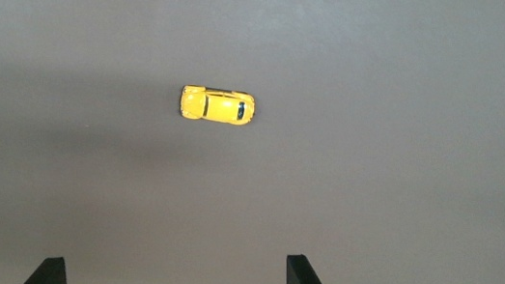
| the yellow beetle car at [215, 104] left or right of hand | right |
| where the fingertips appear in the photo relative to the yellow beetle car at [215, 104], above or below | below |
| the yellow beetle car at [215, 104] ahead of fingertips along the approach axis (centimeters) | 35.6 |
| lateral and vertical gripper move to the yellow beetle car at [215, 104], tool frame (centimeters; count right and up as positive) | 3.3, 4.7 |
